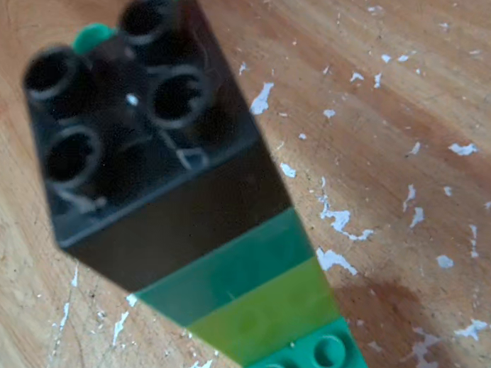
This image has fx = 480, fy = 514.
The span of the black lego brick at [161, 178] from edge to edge is 28 mm.
From where the picture was taken, the black lego brick at [161, 178] is about 64 mm away.
